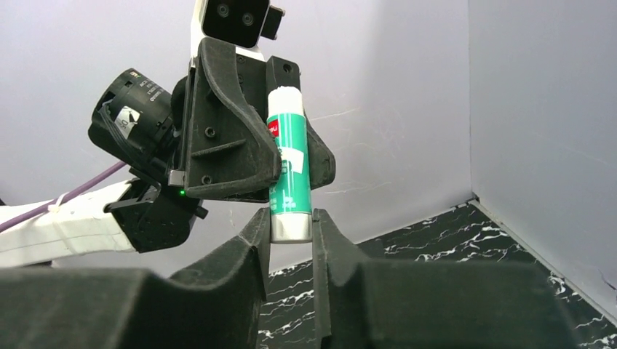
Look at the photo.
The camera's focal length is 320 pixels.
Q: Please report the distance between the fingertips and the green-and-white glue stick @ x=289, y=192. Answer in m.
A: 0.016 m
